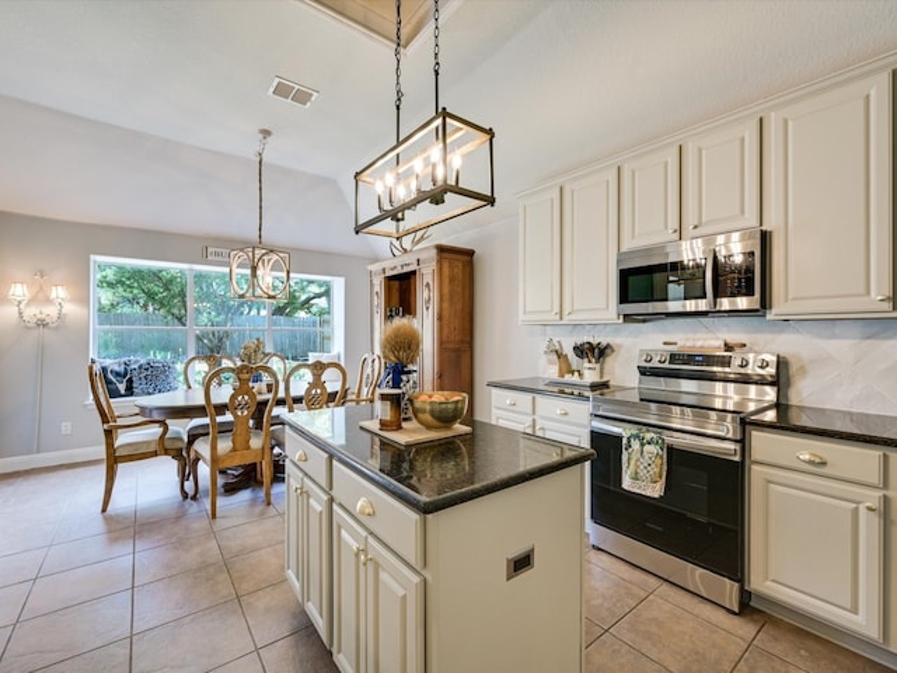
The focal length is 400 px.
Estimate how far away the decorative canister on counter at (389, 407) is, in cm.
168.2
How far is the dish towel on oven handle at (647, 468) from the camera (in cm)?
227.1
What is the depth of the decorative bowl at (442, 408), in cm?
161.1
